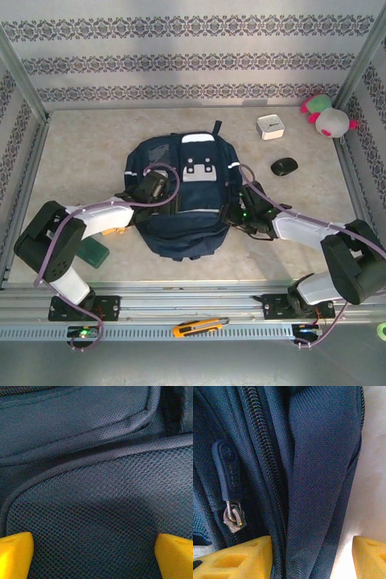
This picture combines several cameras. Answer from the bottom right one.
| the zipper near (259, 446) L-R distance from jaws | Left by 2.8 centimeters. |
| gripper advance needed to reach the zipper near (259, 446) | 1.5 centimeters. |
